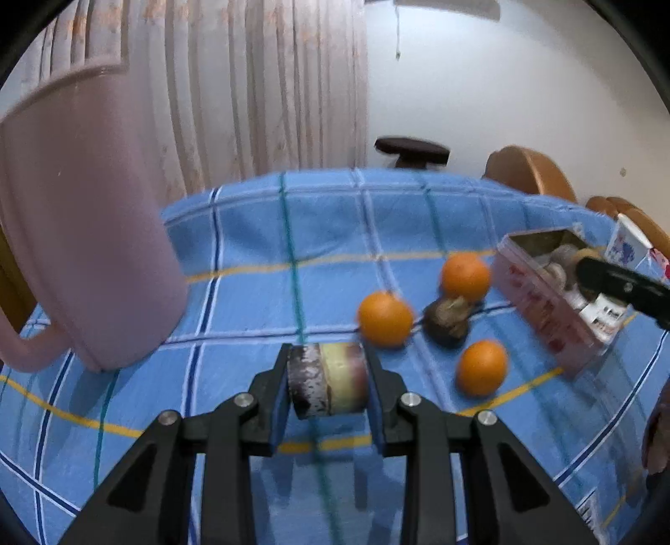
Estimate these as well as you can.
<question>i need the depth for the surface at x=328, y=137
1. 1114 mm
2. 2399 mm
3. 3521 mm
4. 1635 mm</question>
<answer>4</answer>
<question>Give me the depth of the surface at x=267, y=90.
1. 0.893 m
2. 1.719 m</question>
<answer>1</answer>
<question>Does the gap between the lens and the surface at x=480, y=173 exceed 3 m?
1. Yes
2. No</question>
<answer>2</answer>
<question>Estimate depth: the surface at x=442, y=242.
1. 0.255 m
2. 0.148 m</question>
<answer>1</answer>
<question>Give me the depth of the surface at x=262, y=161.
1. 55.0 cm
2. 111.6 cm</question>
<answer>2</answer>
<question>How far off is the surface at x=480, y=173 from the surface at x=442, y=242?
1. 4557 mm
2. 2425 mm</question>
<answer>2</answer>
